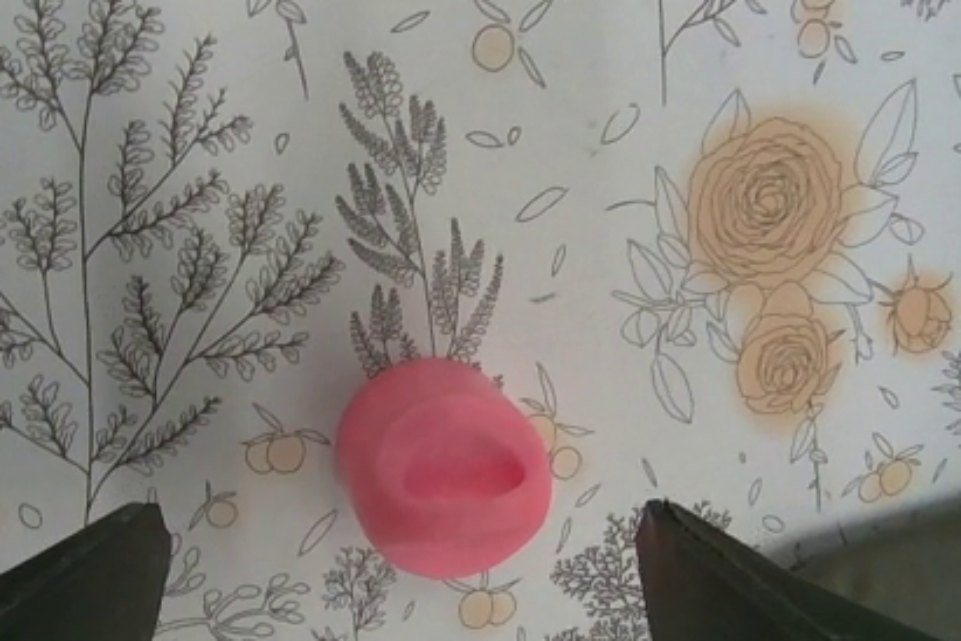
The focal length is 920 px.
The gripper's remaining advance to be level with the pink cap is 2.5 centimetres.
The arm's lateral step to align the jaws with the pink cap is 0.9 centimetres to the right.
